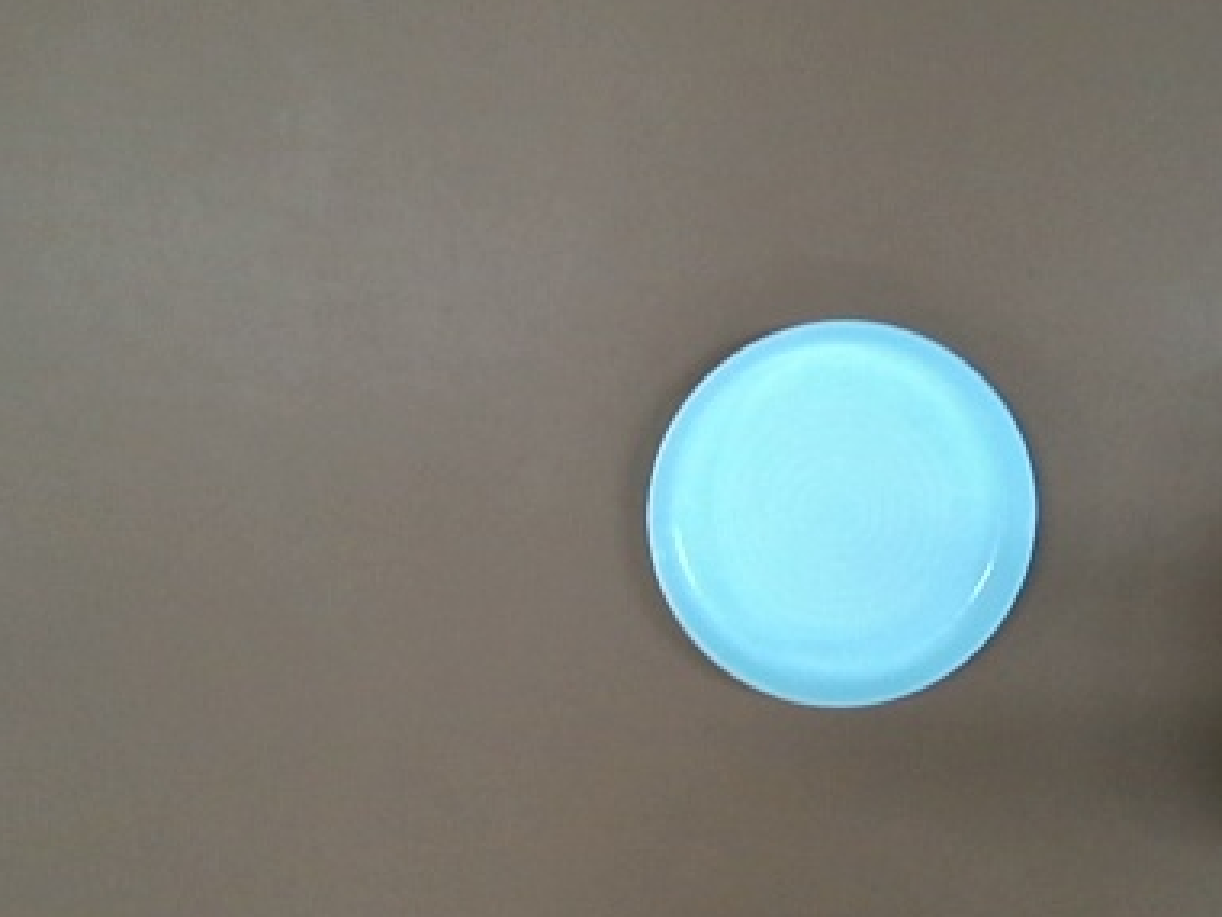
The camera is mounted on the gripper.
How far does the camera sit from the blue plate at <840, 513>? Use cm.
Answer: 61.0
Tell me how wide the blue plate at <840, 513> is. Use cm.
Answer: 18.5
